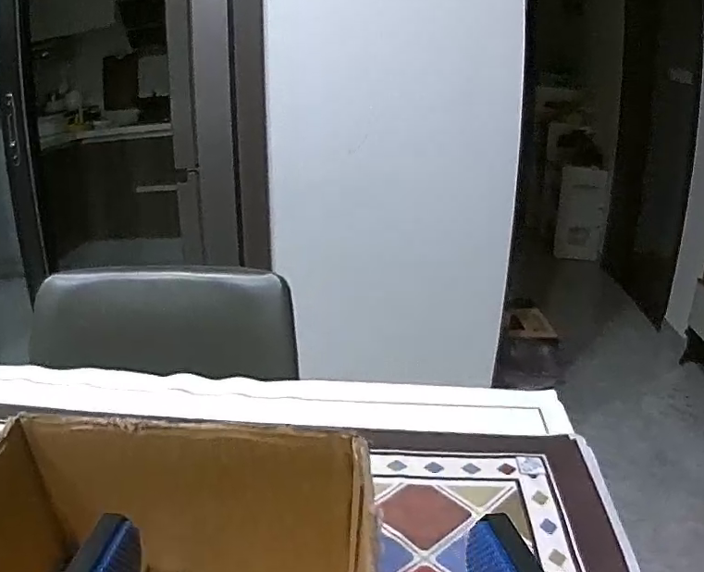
**the depth at the spot at (429, 326)?
[A] 2.9m
[B] 1.5m
[C] 0.7m
[D] 0.4m**
[B] 1.5m

**Judging by depth only, is the spot at (367, 416) nearer to the viewer than the spot at (573, 143)?
[A] Yes
[B] No**
[A] Yes

**Are the camera and the spot at (657, 69) separated by more than 1.8m?
[A] No
[B] Yes**
[B] Yes

**What distance separates the spot at (464, 325) from the camera?
[A] 1.5m
[B] 3.0m**
[A] 1.5m

**Does the spot at (547, 336) fall at a range of less than 0.81m from the camera?
[A] No
[B] Yes**
[A] No

**What depth would a depth sensor at the camera report for the spot at (224, 416)?
[A] 1.3m
[B] 0.6m**
[B] 0.6m

**Estimate, in the real 3D scene, the distance from the spot at (367, 416) to the spot at (657, 69).
[A] 5.5m
[B] 2.9m
[C] 1.6m
[D] 0.8m**
[B] 2.9m

